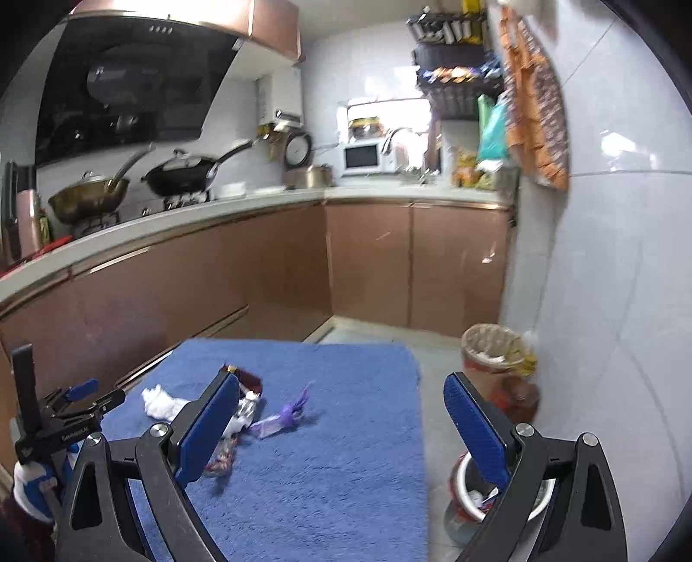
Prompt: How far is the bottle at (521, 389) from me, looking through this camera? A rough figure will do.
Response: ~69 cm.

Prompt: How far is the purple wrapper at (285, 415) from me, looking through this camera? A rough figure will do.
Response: ~38 cm.

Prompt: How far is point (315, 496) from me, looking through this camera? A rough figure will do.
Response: ~27 cm.

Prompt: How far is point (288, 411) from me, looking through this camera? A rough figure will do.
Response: ~38 cm.

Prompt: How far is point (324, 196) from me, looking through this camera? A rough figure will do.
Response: ~129 cm.

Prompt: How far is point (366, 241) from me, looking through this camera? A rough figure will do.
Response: ~129 cm.

